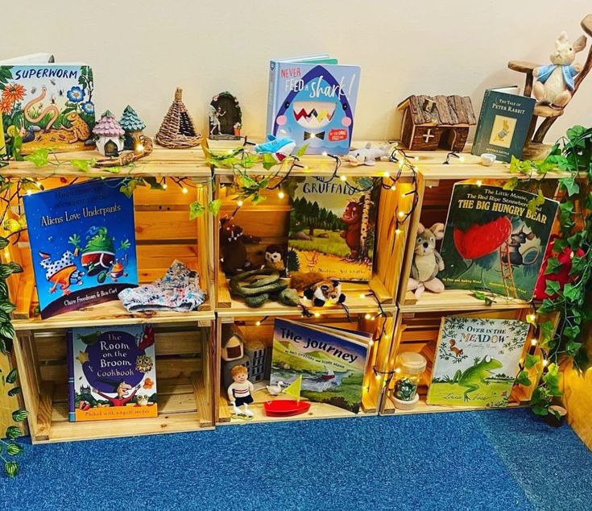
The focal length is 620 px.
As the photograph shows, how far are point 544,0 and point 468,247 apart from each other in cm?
84

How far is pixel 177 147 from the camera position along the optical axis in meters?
1.85

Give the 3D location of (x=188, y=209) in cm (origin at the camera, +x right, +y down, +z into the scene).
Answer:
(-36, -15, 208)

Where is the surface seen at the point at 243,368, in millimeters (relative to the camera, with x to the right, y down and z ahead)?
(-180, 390, 2119)

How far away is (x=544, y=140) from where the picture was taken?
2.21 m

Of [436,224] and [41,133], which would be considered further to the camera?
[436,224]

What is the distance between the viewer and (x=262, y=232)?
6.98ft

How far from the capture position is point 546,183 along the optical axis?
6.55 feet

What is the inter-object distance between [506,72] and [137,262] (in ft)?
4.55

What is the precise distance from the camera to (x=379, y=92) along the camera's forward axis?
6.68 ft

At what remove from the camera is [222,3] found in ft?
6.02

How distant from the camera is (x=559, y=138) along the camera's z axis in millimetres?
2221

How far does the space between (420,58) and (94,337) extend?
1397 millimetres

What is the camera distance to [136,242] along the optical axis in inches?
80.8

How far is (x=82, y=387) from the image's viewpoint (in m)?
2.04

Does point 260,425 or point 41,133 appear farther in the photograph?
point 260,425

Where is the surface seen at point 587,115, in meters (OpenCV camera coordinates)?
(1.04, -0.50, 2.20)

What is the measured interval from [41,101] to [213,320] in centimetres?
80

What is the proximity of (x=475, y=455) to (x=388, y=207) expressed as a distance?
2.86 feet

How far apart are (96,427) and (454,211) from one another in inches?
54.2

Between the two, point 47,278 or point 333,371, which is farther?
point 333,371
